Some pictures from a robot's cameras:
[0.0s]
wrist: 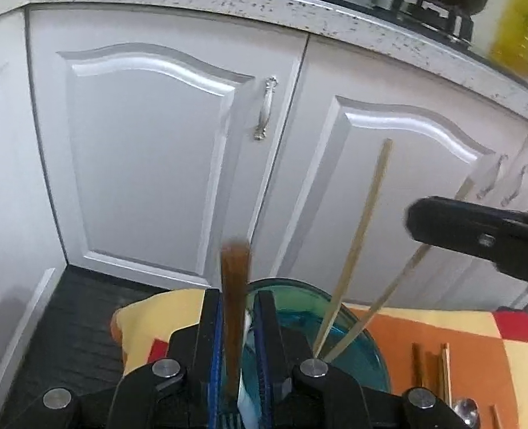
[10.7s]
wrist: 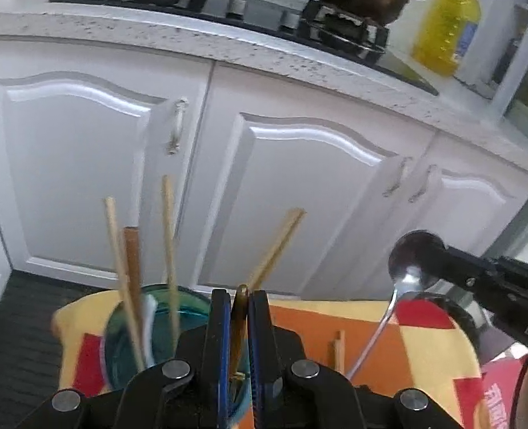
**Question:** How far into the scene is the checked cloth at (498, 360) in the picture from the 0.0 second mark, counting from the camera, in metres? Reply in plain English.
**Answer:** Measured from the camera, the checked cloth at (498, 360) in the picture from the 0.0 second mark is 0.357 metres away.

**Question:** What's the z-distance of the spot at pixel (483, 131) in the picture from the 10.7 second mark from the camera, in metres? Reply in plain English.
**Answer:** Along the camera's viewing axis, the spot at pixel (483, 131) in the picture from the 10.7 second mark is 0.613 metres out.

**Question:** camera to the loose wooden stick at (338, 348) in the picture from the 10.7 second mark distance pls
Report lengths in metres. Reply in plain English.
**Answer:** The camera's distance to the loose wooden stick at (338, 348) in the picture from the 10.7 second mark comes out to 0.436 metres.

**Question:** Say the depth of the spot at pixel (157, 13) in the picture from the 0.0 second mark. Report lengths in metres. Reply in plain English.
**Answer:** The range from the camera to the spot at pixel (157, 13) in the picture from the 0.0 second mark is 0.425 metres.

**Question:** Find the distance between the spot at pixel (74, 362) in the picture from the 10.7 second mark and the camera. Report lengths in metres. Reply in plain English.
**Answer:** From where the picture was taken, the spot at pixel (74, 362) in the picture from the 10.7 second mark is about 0.318 metres away.

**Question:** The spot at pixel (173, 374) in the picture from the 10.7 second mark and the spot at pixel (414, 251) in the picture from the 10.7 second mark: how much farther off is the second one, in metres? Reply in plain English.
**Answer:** From the viewpoint, the spot at pixel (414, 251) in the picture from the 10.7 second mark is farther than the spot at pixel (173, 374) in the picture from the 10.7 second mark by approximately 0.139 metres.

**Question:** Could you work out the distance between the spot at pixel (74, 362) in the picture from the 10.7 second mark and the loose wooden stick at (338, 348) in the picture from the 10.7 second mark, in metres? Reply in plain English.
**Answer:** Going straight from the spot at pixel (74, 362) in the picture from the 10.7 second mark to the loose wooden stick at (338, 348) in the picture from the 10.7 second mark covers 0.327 metres.

